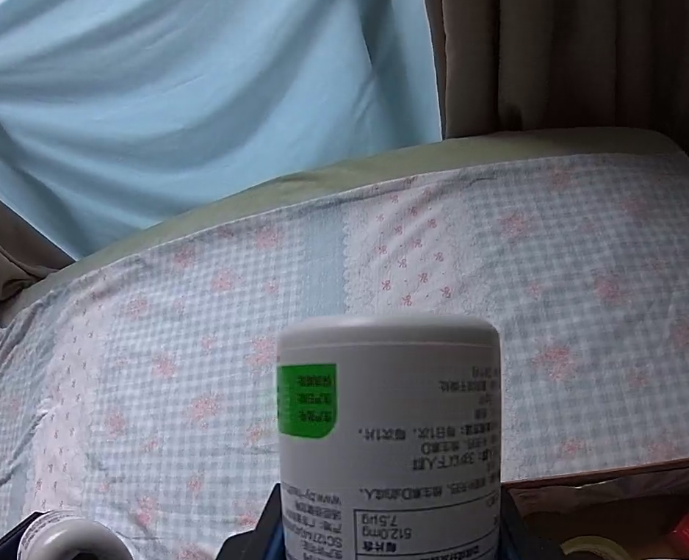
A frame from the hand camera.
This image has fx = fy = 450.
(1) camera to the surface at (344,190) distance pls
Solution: 70.4 cm
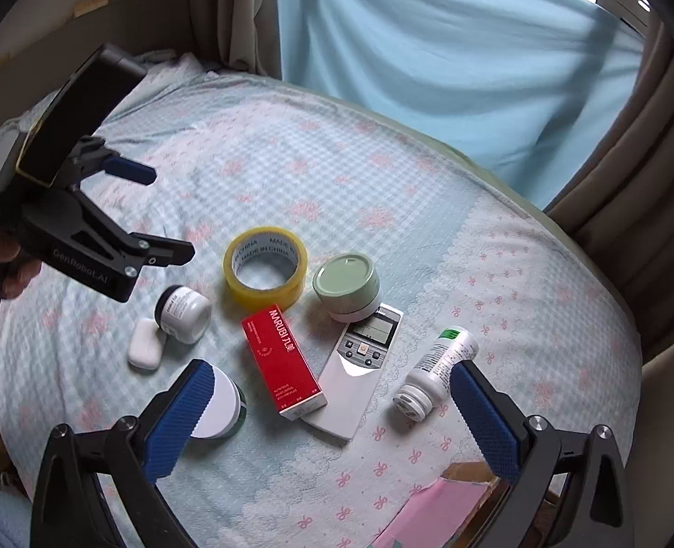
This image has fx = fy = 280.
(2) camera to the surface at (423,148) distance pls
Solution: 52.2 cm
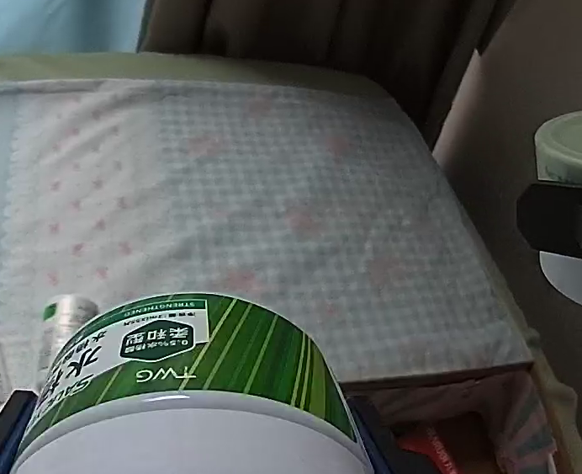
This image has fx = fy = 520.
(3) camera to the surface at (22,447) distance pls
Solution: 7.4 cm
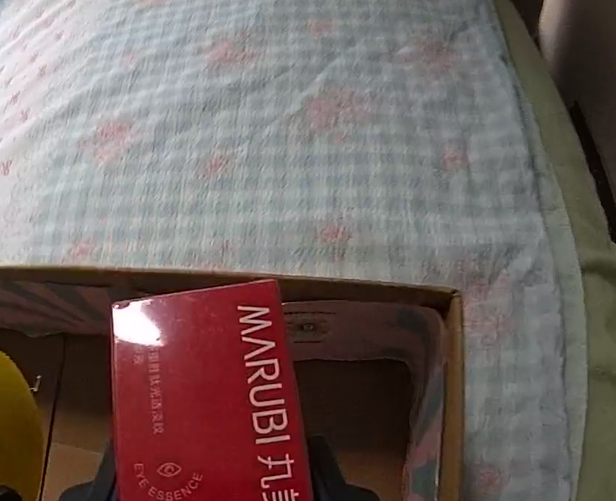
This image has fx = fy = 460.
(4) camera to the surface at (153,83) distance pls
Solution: 36.0 cm
